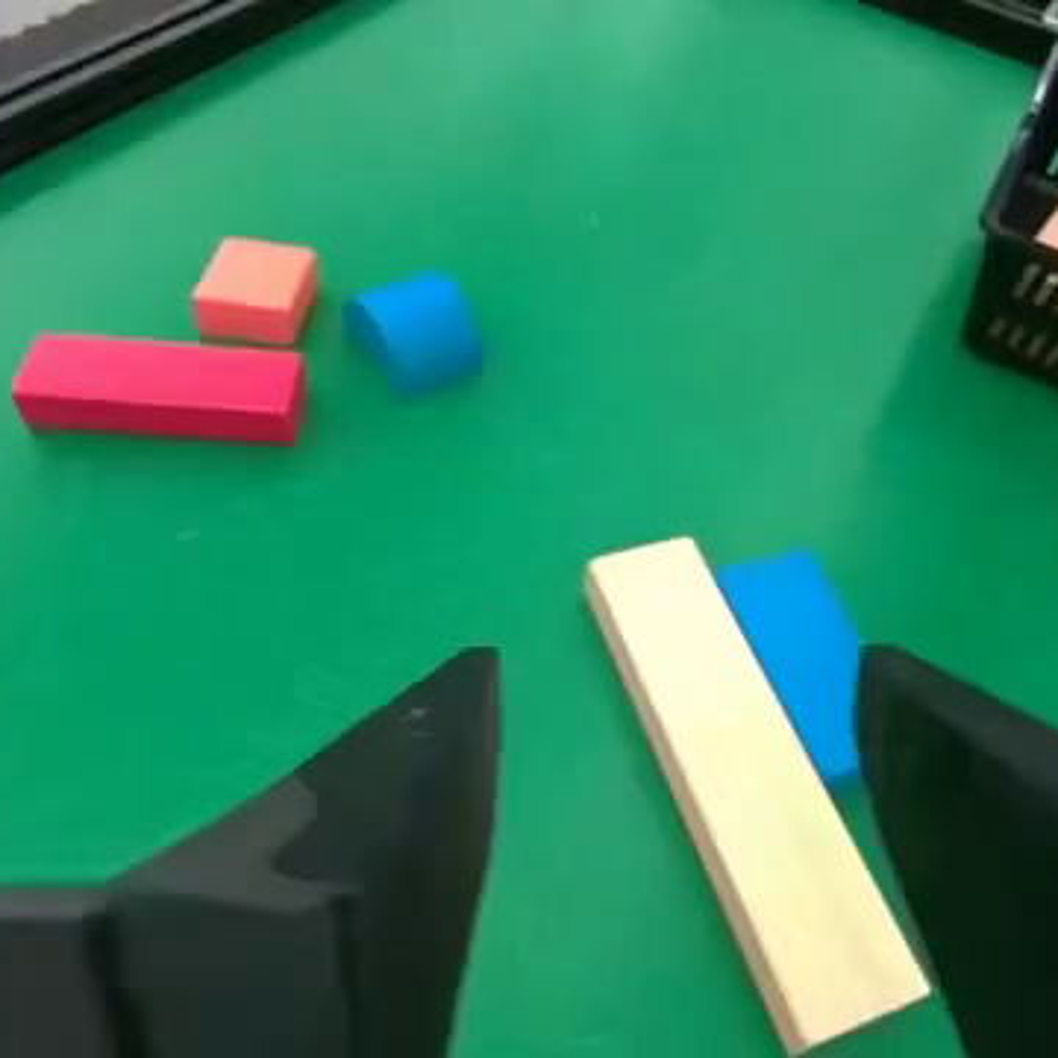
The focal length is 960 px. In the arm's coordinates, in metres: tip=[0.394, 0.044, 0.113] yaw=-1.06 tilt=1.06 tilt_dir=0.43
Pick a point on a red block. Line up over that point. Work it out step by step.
Red block: pixel (95, 383)
Going straight down, the gripper lands at: (554, 986)
Error right in the image ≈ -0.134 m
Error up in the image ≈ 0.146 m
Image right, in the arm's axes = (cos(yaw), sin(yaw)) = (cos(-1.06), sin(-1.06)) = (0.489, -0.872)
Image up, in the arm's axes = (-sin(yaw), cos(yaw)) = (0.872, 0.489)
Move = error right × image right + error up × image up = -0.134 × (0.489, -0.872) + 0.146 × (0.872, 0.489) = (0.062, 0.188) m
New position = tip + move = (0.394, 0.044) + (0.062, 0.188) = (0.456, 0.232) m
Length of the move = √(0.062² + 0.188²) = 0.198 m
Lined up already (within 0.02 m)? 0.198 ≥ 0.02, so no
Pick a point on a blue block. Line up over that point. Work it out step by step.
Blue block: pixel (783, 598)
Going straight down, the gripper lands at: (554, 986)
Error right in the image ≈ 0.054 m
Error up in the image ≈ 0.090 m
Image right, in the arm's axes = (cos(yaw), sin(yaw)) = (cos(-1.06), sin(-1.06)) = (0.489, -0.872)
Image up, in the arm's axes = (-sin(yaw), cos(yaw)) = (0.872, 0.489)
Move = error right × image right + error up × image up = 0.054 × (0.489, -0.872) + 0.090 × (0.872, 0.489) = (0.105, -0.003) m
New position = tip + move = (0.394, 0.044) + (0.105, -0.003) = (0.499, 0.041) m
Length of the move = √(0.105² + (-0.003)²) = 0.105 m
Lined up already (within 0.02 m)? 0.105 ≥ 0.02, so no
